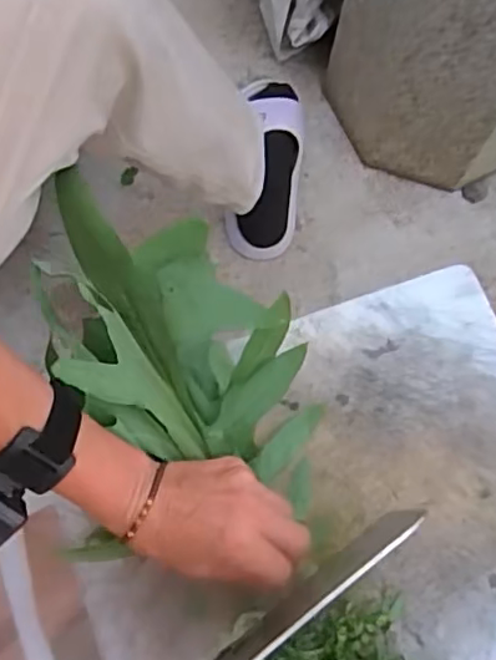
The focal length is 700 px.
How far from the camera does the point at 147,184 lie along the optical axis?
2.752ft

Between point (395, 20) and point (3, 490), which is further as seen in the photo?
point (395, 20)

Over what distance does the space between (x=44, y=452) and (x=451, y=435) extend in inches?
11.42

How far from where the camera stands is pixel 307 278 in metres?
0.820

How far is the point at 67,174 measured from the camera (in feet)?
1.598

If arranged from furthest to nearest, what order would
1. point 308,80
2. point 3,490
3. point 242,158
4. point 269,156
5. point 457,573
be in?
point 308,80
point 269,156
point 242,158
point 457,573
point 3,490

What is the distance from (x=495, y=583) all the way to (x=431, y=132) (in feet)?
1.606

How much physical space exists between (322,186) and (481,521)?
50.5 centimetres

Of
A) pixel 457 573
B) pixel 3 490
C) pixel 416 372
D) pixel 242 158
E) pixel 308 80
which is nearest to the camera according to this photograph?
pixel 3 490

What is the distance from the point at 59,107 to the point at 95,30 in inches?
2.07

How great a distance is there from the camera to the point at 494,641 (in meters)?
0.456

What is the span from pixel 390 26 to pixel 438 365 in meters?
0.365

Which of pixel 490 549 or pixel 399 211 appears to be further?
pixel 399 211

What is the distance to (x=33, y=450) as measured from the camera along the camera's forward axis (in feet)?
1.192

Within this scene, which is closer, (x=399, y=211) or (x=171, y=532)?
(x=171, y=532)

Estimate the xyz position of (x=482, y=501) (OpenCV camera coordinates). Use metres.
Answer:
(0.168, 0.123, 0.487)

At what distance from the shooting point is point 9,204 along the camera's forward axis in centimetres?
45.3

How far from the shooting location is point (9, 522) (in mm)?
388

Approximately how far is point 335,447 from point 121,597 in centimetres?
17.8

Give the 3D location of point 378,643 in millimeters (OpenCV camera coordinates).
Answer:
(86, 208, 450)

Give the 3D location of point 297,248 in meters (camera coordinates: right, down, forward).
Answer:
(0.060, -0.096, 0.834)

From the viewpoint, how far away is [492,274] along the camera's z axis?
85.3 cm

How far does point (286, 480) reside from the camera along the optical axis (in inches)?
19.13
